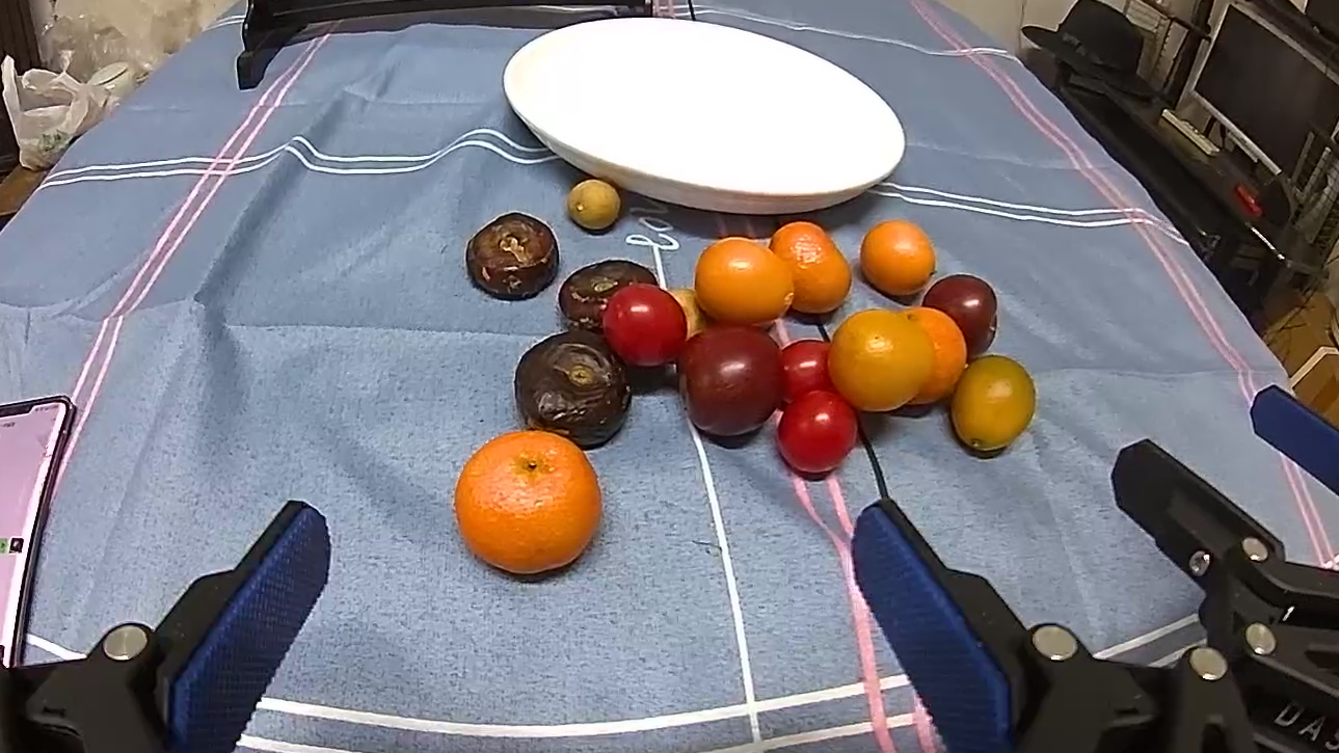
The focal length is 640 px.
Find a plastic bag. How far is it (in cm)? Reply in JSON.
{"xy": [70, 99], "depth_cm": 83.1}
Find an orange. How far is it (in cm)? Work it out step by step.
Pixel: (526, 498)
Endpoints: (454, 502), (600, 502)
Apparent size = 600 - 454 = 146 px
True size ≈ 4.4 cm
Distance = focal length × true size / apparent size = 640 × 4.4 / 146 = 19.3 cm
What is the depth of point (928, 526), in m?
0.208
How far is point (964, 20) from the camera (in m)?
0.645
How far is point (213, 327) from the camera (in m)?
0.251
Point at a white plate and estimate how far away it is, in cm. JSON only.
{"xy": [681, 113], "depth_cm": 40.8}
